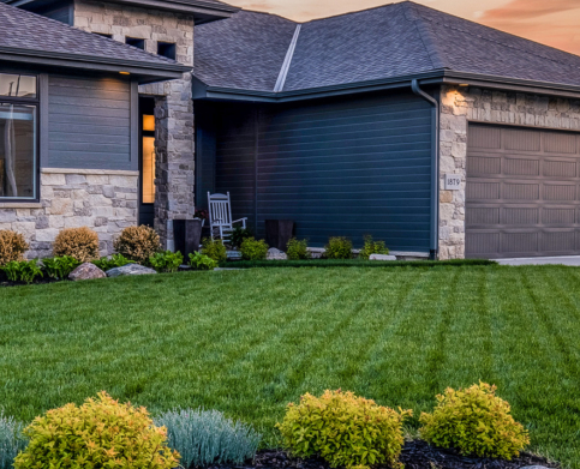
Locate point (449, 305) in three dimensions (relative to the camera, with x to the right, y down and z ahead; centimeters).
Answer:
(172, 77, 926)

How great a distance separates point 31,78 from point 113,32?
10.9 ft

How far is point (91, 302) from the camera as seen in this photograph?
29.8ft

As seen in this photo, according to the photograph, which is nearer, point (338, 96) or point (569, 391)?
point (569, 391)

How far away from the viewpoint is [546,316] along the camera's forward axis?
8.68 m

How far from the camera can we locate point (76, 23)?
1468cm

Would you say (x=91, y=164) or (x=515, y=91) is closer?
(x=91, y=164)

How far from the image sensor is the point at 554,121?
16554mm

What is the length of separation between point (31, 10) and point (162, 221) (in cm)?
483

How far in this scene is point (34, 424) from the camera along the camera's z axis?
3256 millimetres

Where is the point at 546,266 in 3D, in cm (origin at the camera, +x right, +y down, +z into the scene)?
(416, 52, 1402)

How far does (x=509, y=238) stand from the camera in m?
16.1

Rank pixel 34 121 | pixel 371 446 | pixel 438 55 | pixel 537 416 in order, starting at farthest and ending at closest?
pixel 438 55 > pixel 34 121 > pixel 537 416 > pixel 371 446

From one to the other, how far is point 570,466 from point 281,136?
13.7 metres

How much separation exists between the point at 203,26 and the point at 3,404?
16.2 metres

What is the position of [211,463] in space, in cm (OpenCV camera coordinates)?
(-35, 101, 365)

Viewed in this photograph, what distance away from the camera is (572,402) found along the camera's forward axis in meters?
5.23

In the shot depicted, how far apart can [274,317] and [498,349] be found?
227 cm

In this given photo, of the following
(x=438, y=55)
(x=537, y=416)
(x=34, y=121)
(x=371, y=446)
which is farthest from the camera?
(x=438, y=55)

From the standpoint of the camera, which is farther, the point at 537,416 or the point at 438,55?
the point at 438,55

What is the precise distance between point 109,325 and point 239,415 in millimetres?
3304

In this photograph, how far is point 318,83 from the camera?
16.3 meters

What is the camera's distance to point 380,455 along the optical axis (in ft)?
11.9
